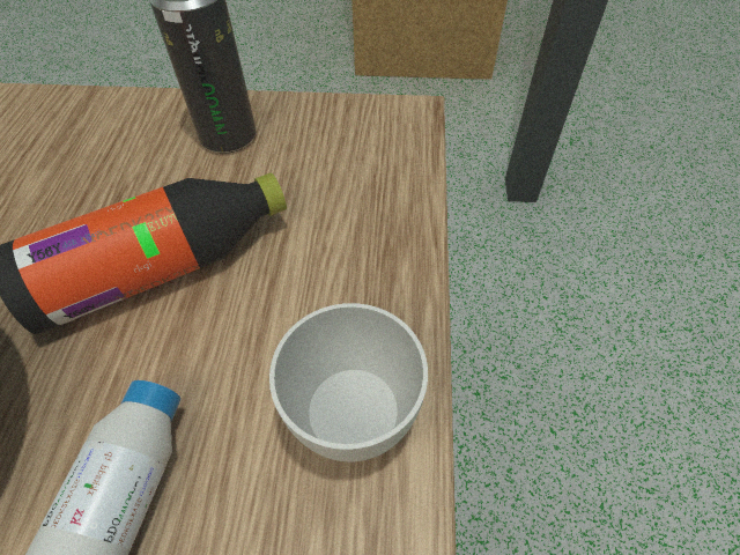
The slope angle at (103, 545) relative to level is 51°.
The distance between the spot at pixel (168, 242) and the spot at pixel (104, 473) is 0.146 meters.
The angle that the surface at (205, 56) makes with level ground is 90°.
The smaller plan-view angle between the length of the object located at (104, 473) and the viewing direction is 13°.
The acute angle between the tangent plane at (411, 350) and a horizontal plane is 85°.
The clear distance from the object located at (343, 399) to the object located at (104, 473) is 0.063 meters.
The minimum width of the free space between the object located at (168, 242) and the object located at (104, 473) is 0.069 meters.
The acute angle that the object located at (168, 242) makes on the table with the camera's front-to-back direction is 62°.
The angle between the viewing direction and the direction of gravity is 36°.
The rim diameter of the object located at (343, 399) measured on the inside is 0.079 meters.
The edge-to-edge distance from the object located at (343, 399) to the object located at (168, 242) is 0.102 meters.
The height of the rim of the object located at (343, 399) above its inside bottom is 0.057 meters.
